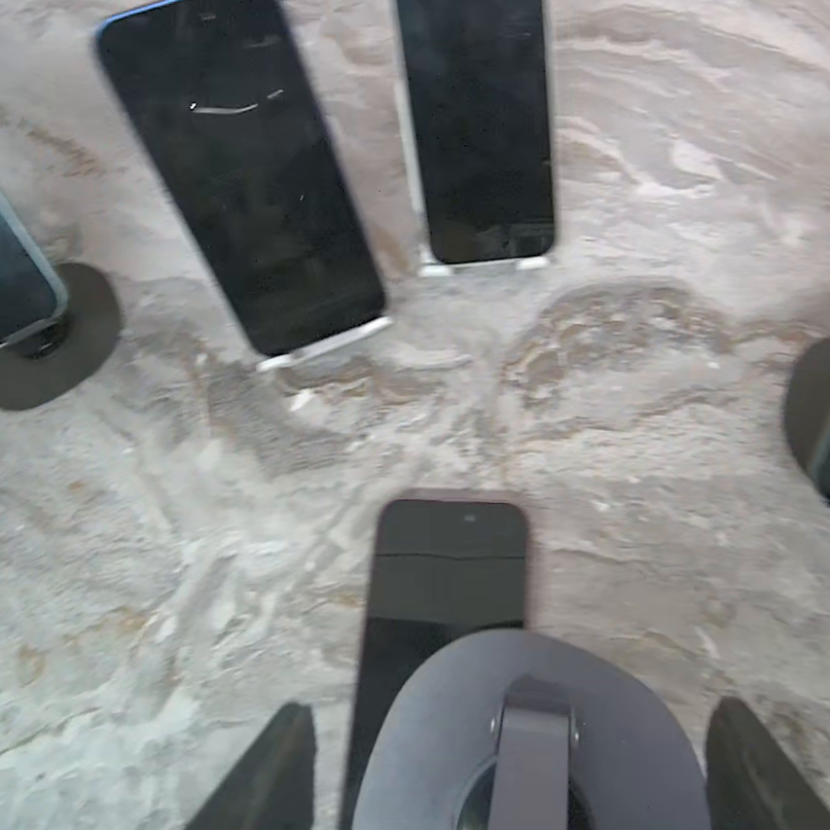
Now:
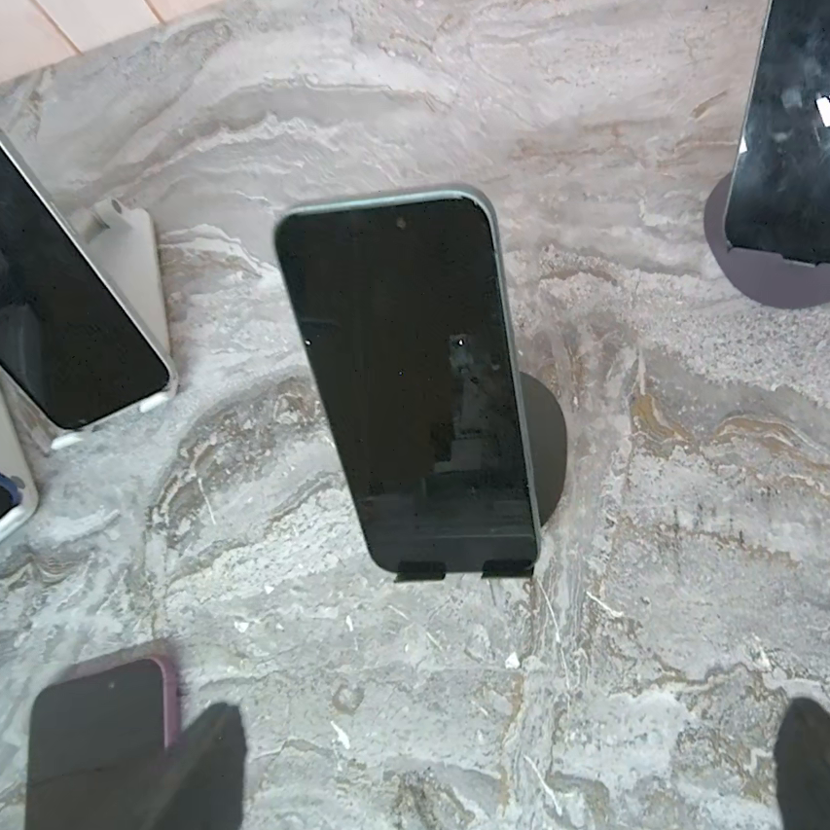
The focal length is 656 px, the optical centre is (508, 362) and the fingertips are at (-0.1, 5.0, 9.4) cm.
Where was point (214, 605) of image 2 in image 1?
[571, 477]
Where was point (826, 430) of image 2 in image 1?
out of view
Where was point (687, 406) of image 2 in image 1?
out of view
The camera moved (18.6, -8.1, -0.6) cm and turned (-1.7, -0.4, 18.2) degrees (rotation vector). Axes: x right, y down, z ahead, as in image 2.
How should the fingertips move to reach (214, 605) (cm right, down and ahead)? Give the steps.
Match in image 1: (571, 477)
Lens distortion: small
Corrected for the turn = (571, 477) rotated by (1.7, 0.4, -18.2) degrees = (605, 431)
Shift in x = 605 - 214 = 391 px
Pixels from centre = 605 - 508 = 97 px
Depth = (focal length * move right - pixels from centre * move ahead) / shift = (656 * 18.6 - 97 * (-0.6)) / 391 = (12201.6 - (-58.2)) / 391 = 12259.8 / 391 = 31.4 cm
Right of the camera ~ -14.1 cm
Down from the camera ~ 11.0 cm
From the fingertips = (right, down, depth) - fingertips = (-14.1, 11.0, 31.4) - (-0.1, 5.0, 9.4) = (-14.0, 6.0, 22.0) cm
Between the fingers? no
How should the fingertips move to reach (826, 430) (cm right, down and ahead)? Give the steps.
Match in image 1: out of view, so can't triangulate
Estimated depth ~ 28.6 cm
Right of the camera ~ 14.0 cm
Down from the camera ~ 2.8 cm
From the fingertips = (right, down, depth) - fingertips = (14.0, 2.8, 28.6) - (-0.1, 5.0, 9.4) = (14.1, -2.2, 19.2) cm
Between the fingers? no
